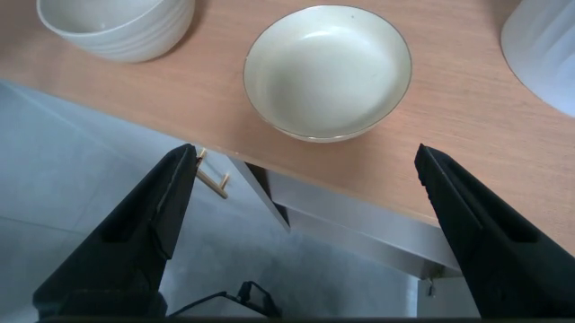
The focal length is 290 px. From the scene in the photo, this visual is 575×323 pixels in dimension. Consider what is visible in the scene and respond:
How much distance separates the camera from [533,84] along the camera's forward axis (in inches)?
9.59

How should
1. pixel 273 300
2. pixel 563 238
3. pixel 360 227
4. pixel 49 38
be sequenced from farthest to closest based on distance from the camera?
1. pixel 273 300
2. pixel 360 227
3. pixel 49 38
4. pixel 563 238

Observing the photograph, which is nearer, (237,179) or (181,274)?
(237,179)

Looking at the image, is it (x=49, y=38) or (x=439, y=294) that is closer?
(x=49, y=38)

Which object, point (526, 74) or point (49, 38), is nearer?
point (526, 74)

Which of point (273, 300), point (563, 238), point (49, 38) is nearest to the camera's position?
point (563, 238)

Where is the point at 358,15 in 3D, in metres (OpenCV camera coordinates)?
(0.071, -0.143, 0.284)

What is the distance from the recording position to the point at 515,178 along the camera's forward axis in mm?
226

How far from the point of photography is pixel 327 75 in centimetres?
29.3

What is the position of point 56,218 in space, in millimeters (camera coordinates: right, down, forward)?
(-529, 131, 668)

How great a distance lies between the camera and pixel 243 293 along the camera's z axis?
0.948 m

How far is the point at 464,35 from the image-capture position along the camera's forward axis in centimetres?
28.5

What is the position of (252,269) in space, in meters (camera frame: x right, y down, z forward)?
(-0.115, 0.362, 0.980)

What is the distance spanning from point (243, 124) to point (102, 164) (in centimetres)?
61.8

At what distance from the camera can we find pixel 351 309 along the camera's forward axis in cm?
88.4

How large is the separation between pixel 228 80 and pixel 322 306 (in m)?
0.820

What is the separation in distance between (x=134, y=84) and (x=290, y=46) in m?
0.182

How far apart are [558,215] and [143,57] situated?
38.9cm

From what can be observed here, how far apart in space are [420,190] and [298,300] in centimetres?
80.8

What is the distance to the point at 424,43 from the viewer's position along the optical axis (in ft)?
0.944

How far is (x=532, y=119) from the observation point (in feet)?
0.786

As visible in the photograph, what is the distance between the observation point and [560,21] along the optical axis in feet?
0.698

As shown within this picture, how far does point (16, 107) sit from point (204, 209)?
2.064 ft
